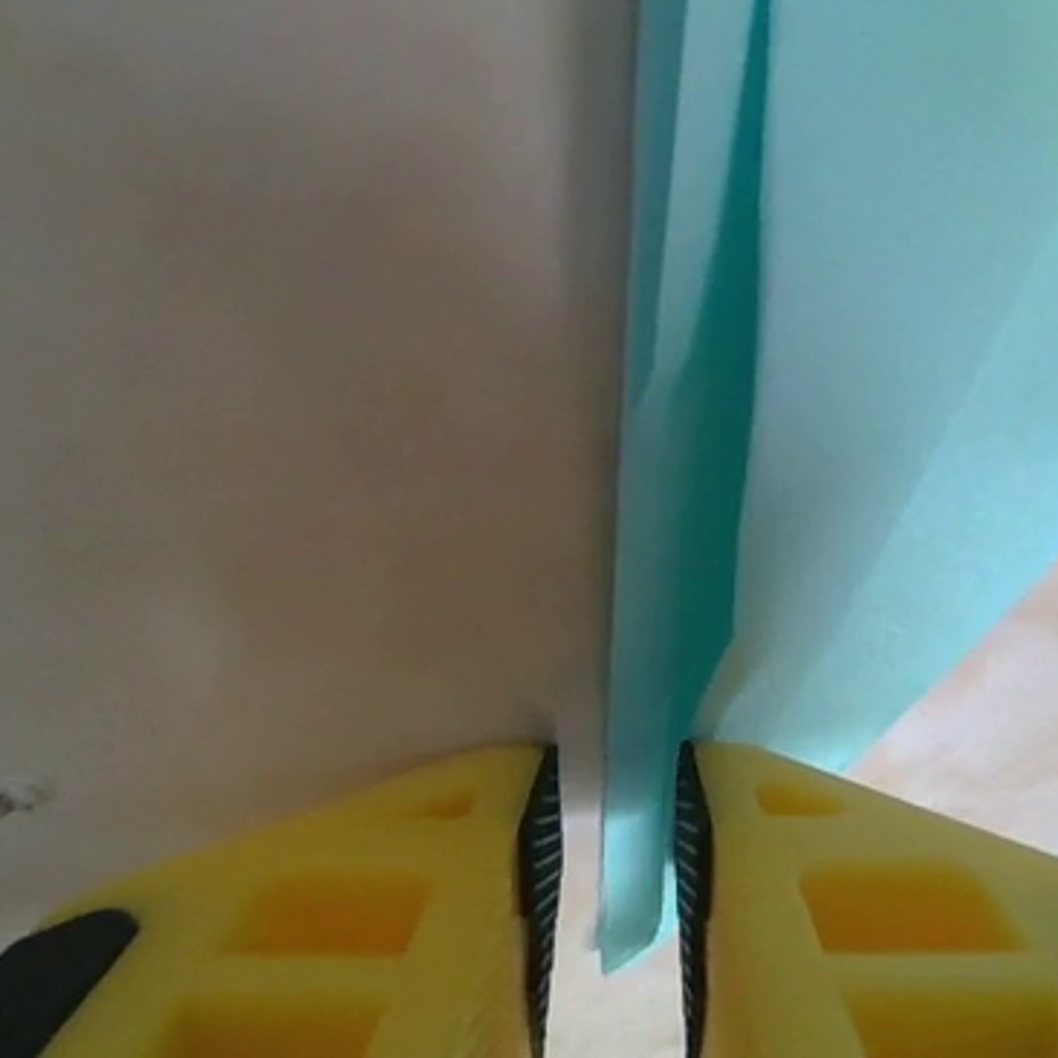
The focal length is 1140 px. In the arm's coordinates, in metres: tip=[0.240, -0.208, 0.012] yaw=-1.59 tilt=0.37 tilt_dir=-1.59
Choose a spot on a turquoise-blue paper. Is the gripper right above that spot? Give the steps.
Turquoise-blue paper: at (978, 224)
Where the gripper would land: (613, 786)
Error right in the picture ≈ 0.025 m
Error up in the picture ≈ 0.046 m
Picture right, in the arm's axes = (cos(yaw), sin(yaw)) = (cos(-1.59), sin(-1.59)) = (-0.019, -1.000)
Picture up, in the arm's axes = (-sin(yaw), cos(yaw)) = (1.000, -0.019)
Move = error right · picture right + error up · picture up = 0.025 · (-0.019, -1.000) + 0.046 · (1.000, -0.019) = (0.046, -0.026) m
Target = tip + move = (0.240, -0.208) + (0.046, -0.026) = (0.286, -0.234) m
Distance to move = √(0.046² + (-0.026)²) = 0.053 m
Lined up (within 0.02 m)? 0.053 ≥ 0.02, so no
